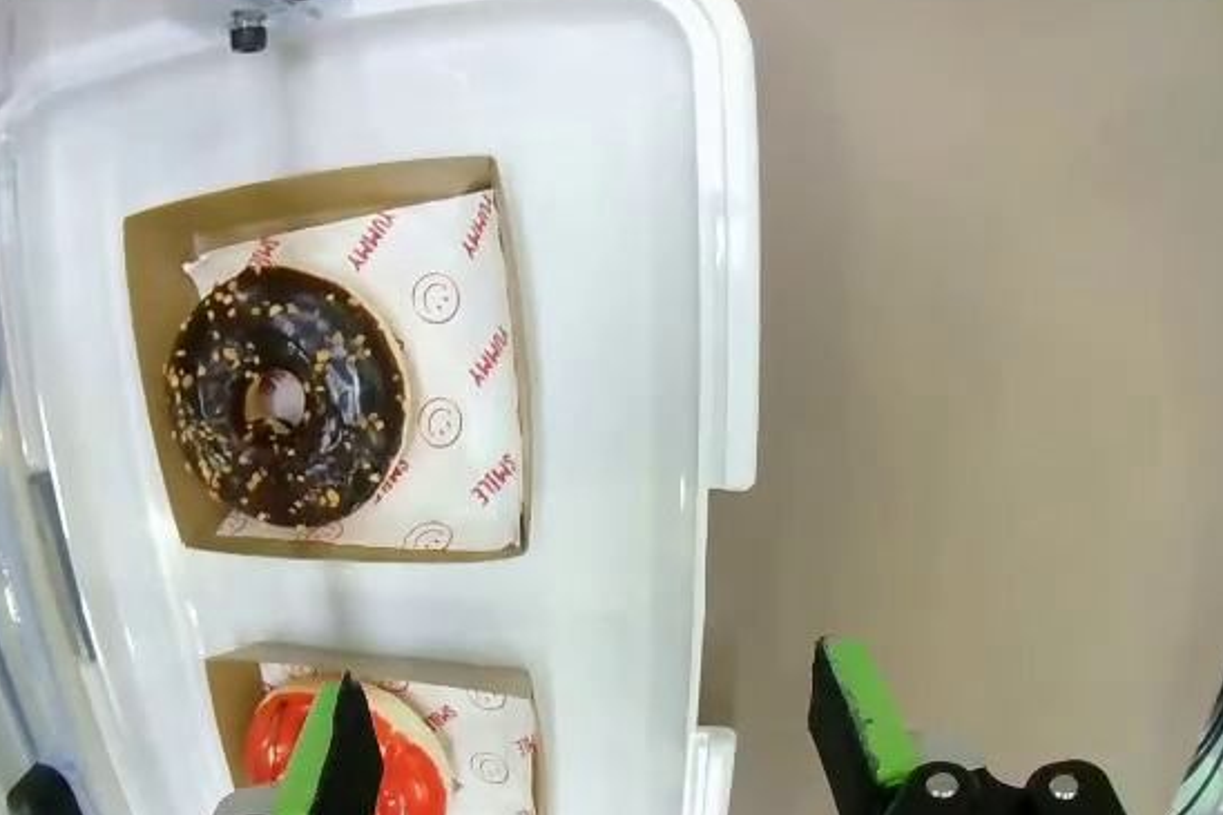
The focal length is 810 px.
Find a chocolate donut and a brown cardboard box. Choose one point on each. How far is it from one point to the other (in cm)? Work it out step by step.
Chocolate donut: pixel (304, 474), depth ~ 27.8 cm
Brown cardboard box: pixel (170, 235), depth ~ 27.9 cm
Gap across the image ~ 10.5 cm
Depth gap = 27.9 - 27.8 = 0.1 cm
Distance = sqrt(gap across the image**2 + depth gap**2) = sqrt(10.5**2 + 0.1**2) = 10.5 cm
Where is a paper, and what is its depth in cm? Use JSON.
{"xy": [487, 733], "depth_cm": 32.8}
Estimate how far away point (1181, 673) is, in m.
0.267
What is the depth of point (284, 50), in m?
0.260
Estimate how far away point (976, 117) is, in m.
0.232
